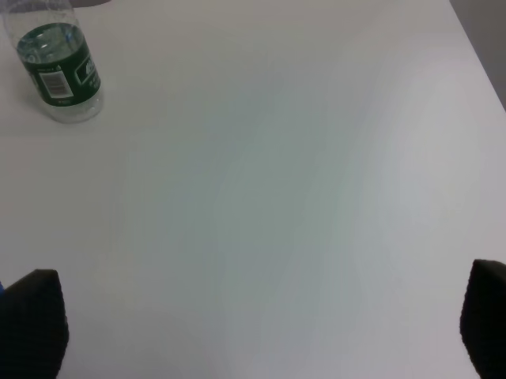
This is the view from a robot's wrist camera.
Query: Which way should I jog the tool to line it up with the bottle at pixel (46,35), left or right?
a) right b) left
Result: b) left
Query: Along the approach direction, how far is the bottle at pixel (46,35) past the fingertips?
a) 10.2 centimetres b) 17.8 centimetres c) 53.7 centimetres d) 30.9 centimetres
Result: d) 30.9 centimetres
